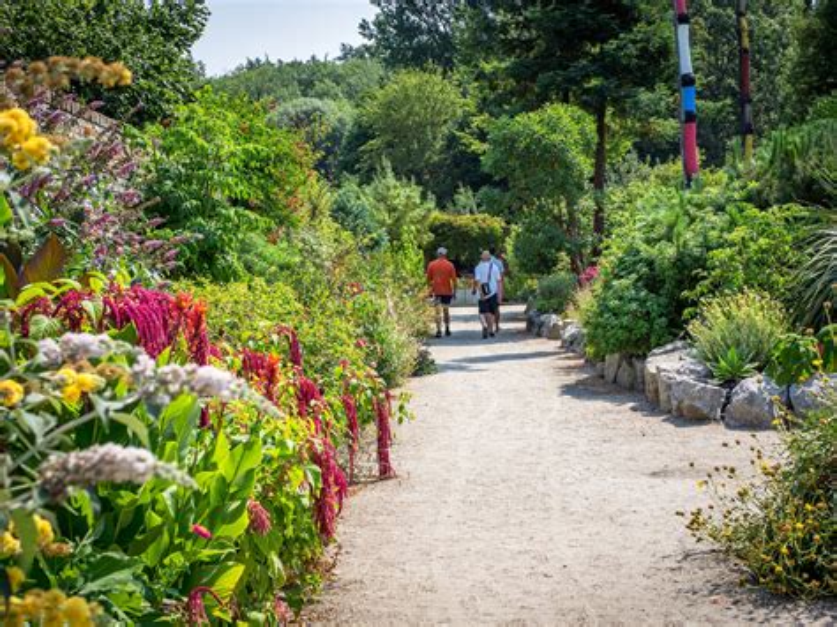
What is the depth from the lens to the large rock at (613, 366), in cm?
1323.8
